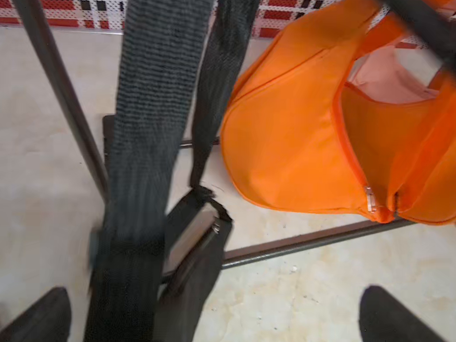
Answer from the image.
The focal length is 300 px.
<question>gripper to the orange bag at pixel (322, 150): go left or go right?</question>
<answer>Right.</answer>
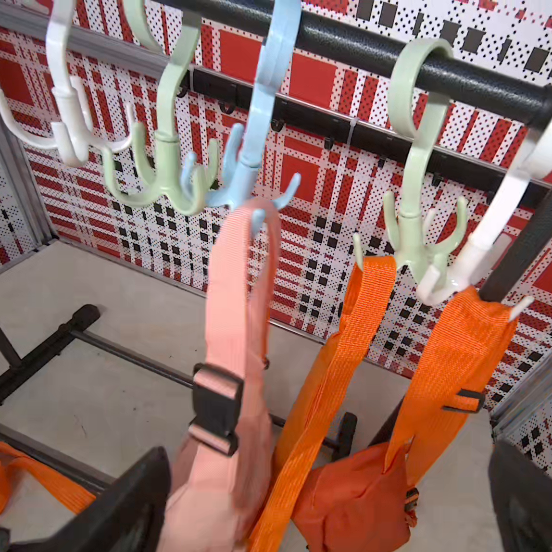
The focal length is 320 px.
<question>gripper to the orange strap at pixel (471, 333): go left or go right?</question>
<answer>Right.</answer>
